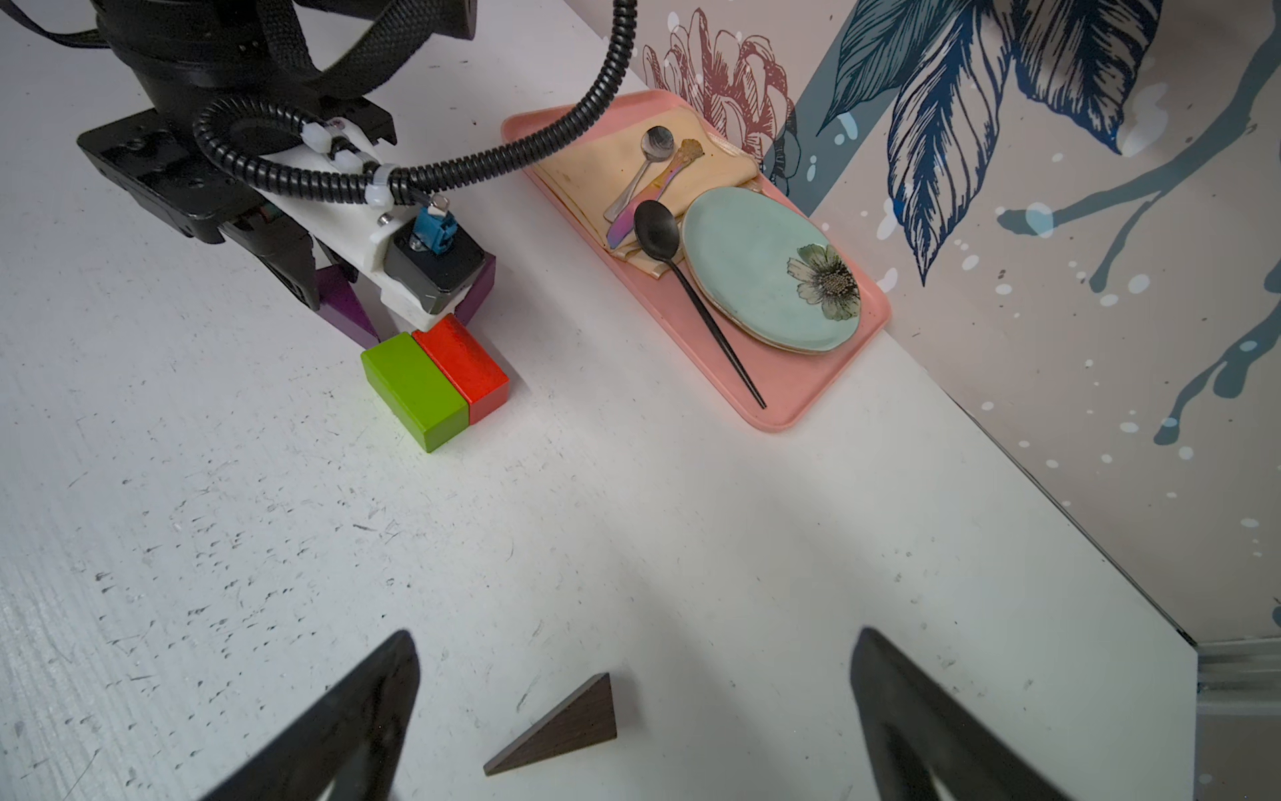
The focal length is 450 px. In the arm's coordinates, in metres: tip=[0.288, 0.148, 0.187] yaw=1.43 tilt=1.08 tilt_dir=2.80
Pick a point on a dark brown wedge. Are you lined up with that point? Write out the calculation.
Dark brown wedge: at (562, 729)
Going straight down, the gripper lands at: (521, 685)
Gap right in the picture ≈ 0.017 m
Gap up in the picture ≈ -0.017 m
Picture right, in the arm's axes = (cos(yaw), sin(yaw)) = (cos(1.43), sin(1.43)) = (0.140, 0.990)
Picture up, in the arm's axes = (-sin(yaw), cos(yaw)) = (-0.990, 0.140)
Move = gap right · picture right + gap up · picture up = 0.017 · (0.140, 0.990) + (-0.017) · (-0.990, 0.140) = (0.019, 0.014) m
Goal = tip + move = (0.288, 0.148) + (0.019, 0.014) = (0.307, 0.162) m
Length of the move = √(0.019² + 0.014²) = 0.024 m
Lined up (within 0.02 m)? 0.024 ≥ 0.02, so no
